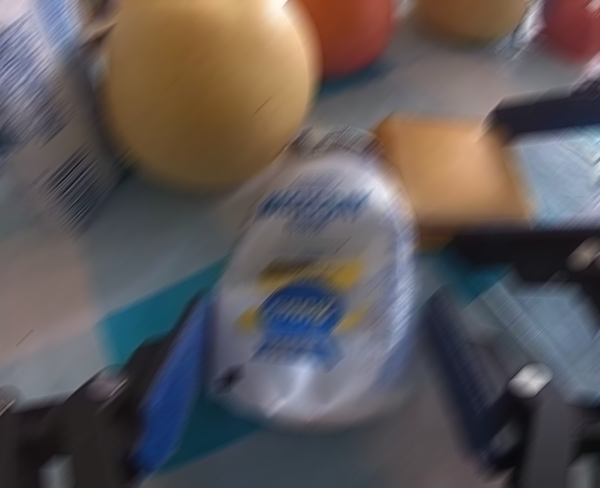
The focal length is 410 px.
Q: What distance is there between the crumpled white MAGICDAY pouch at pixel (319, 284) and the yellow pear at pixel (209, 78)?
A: Looks like 6.7 cm.
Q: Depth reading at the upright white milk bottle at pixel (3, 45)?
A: It's roughly 8.2 cm from the lens.
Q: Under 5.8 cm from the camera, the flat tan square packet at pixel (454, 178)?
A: Nope.
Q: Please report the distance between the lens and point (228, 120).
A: It's 11.9 cm away.
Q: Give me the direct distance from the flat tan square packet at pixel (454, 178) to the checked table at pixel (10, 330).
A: I'd say 18.1 cm.
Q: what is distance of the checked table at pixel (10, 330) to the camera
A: Somewhere near 12.7 cm.
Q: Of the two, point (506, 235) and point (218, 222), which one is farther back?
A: It would be point (218, 222).
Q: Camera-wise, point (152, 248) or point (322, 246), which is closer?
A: Point (322, 246) is closest.
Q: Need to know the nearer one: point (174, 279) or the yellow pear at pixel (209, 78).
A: That would be the yellow pear at pixel (209, 78).
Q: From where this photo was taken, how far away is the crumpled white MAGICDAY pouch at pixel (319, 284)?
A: 11.2 cm from the camera.
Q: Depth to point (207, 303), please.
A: It's about 11.6 cm away.
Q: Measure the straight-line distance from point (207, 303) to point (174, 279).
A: Straight line: 2.8 cm.
